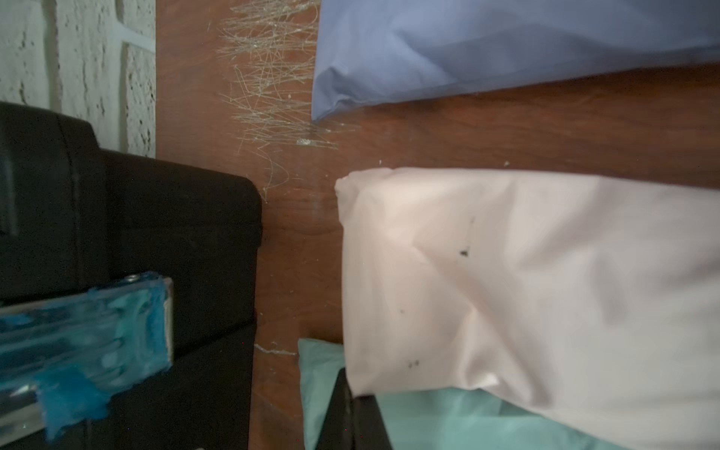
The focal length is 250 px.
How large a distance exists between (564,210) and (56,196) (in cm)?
16.5

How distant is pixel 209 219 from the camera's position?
0.142m

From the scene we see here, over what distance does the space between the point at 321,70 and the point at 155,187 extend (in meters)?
0.091

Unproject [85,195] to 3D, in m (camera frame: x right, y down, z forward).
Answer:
(-0.097, -0.012, 0.091)

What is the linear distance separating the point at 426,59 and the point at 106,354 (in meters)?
0.162

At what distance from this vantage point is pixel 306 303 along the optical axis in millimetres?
171

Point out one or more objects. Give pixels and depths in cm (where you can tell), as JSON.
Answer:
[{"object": "mint sleeve", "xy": [448, 424]}, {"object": "lavender sleeve", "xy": [506, 50], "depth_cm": 8.0}]

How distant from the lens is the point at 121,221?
10.4 cm

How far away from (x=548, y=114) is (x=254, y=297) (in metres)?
0.196

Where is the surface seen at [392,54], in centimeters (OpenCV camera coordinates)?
(1.4, -6.3, 9.6)

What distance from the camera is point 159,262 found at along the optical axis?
12.0 cm

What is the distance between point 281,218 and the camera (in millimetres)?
178

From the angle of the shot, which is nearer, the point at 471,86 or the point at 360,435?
the point at 360,435

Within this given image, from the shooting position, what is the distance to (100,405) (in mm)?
98

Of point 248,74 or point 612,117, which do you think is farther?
point 248,74

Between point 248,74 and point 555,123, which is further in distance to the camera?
point 248,74

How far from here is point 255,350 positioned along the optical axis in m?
0.200

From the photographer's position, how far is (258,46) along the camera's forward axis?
18.0 centimetres
